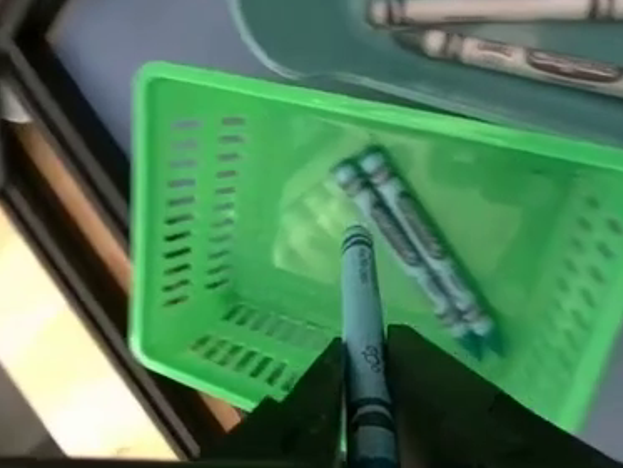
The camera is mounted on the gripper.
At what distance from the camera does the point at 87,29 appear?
The point at 87,29 has a depth from the camera of 0.246 meters.
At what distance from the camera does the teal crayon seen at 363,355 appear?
The teal crayon seen at 363,355 has a depth from the camera of 0.095 meters.
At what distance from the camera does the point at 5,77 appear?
The point at 5,77 has a depth from the camera of 0.251 meters.
